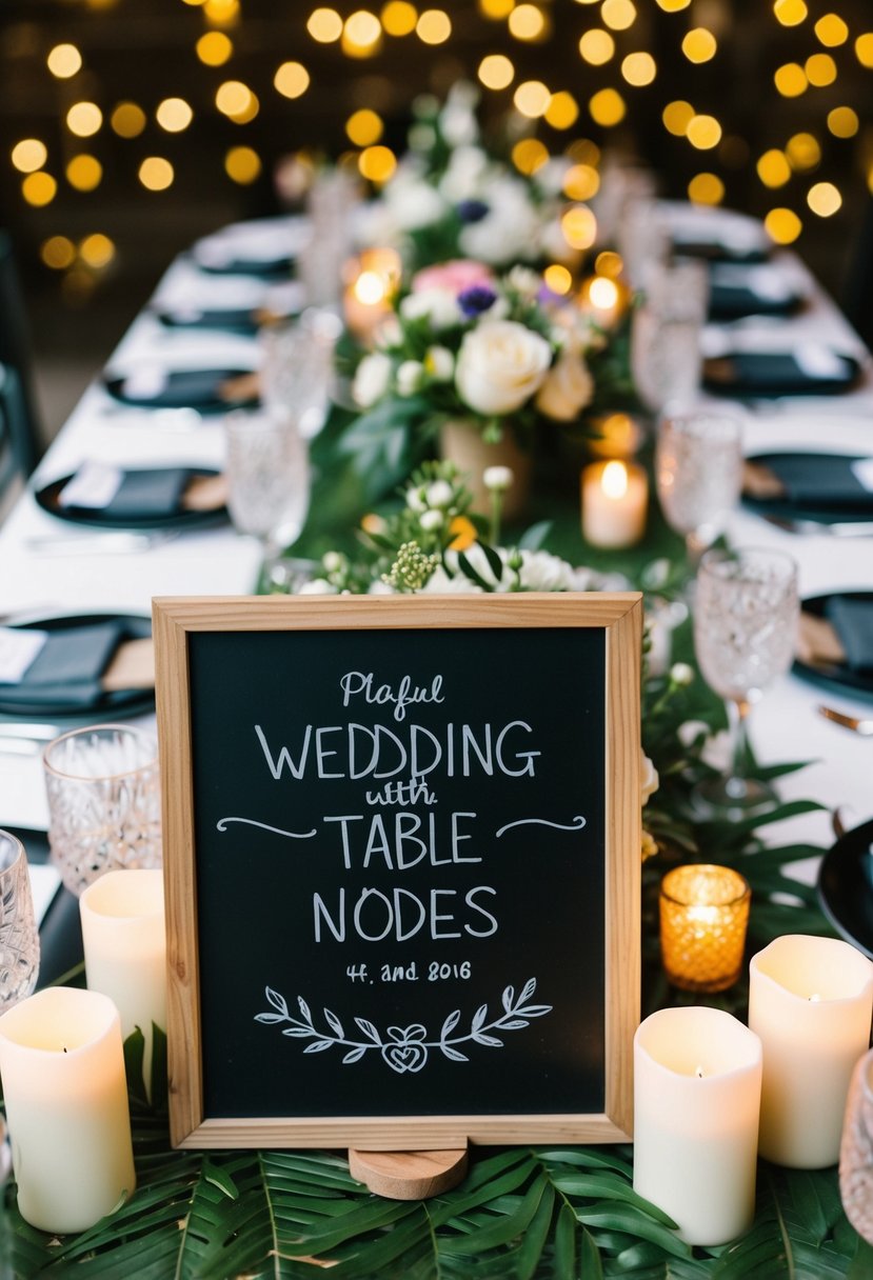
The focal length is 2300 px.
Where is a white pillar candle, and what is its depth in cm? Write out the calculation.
Location: (698, 1120)
Edge pixels: (690, 1007), (706, 1243)
Span in the image = √((706 - 690)² + (1243 - 1007)²) = 237 px
Physical span ≈ 13.0 cm
Depth = focal length · physical span / span in the image = 2300 · 13.0 / 237 = 126.2 cm
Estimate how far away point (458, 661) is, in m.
1.298
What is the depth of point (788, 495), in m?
2.143
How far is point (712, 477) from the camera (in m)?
1.925
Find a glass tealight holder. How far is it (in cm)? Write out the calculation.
Location: (702, 925)
Edge pixels: (701, 991), (706, 863)
Span in the image = √((706 - 701)² + (991 - 863)²) = 128 px
Physical span ≈ 7.8 cm
Depth = focal length · physical span / span in the image = 2300 · 7.8 / 128 = 140.2 cm
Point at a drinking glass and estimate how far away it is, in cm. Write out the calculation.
Location: (742, 650)
Edge pixels: (732, 807), (750, 546)
Span in the image = √((750 - 732)² + (807 - 546)²) = 262 px
Physical span ≈ 18.4 cm
Depth = focal length · physical span / span in the image = 2300 · 18.4 / 262 = 161.5 cm
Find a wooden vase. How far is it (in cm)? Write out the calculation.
Location: (482, 457)
Edge pixels: (445, 421), (527, 508)
Span in the image = √((527 - 445)² + (508 - 421)²) = 120 px
Physical span ≈ 11.0 cm
Depth = focal length · physical span / span in the image = 2300 · 11.0 / 120 = 210.8 cm
